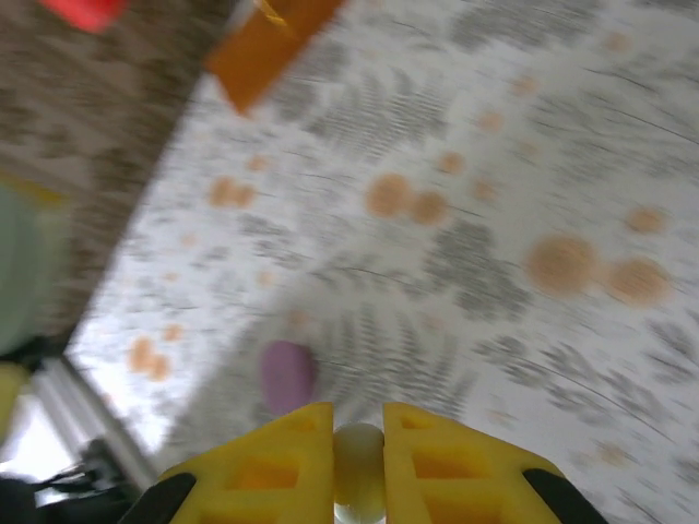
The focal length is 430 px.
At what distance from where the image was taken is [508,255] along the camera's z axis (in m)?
0.291

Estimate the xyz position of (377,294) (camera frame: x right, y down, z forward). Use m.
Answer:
(0.019, 0.026, 0.337)

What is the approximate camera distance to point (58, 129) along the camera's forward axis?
538 millimetres

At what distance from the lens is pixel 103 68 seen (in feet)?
1.810

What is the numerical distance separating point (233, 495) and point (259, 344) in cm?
33.9

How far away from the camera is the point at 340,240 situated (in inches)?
14.62

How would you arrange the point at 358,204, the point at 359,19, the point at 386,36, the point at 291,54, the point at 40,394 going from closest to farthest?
the point at 358,204 → the point at 386,36 → the point at 359,19 → the point at 291,54 → the point at 40,394

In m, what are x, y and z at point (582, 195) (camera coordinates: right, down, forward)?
(0.150, -0.043, 0.276)

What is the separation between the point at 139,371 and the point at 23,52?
393 millimetres

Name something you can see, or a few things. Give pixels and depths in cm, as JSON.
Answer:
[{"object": "pinkish-purple oval case", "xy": [287, 374], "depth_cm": 33.5}, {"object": "small pale green earbud", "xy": [358, 472], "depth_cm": 8.5}]

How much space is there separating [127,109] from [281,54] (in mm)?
261

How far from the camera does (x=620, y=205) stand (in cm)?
26.3

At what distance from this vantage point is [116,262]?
55.8 cm

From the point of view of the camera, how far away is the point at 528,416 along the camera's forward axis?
0.257m

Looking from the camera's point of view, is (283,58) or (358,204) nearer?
(358,204)

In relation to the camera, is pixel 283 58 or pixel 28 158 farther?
pixel 28 158

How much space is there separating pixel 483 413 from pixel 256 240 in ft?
0.873

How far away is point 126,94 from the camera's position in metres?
0.582
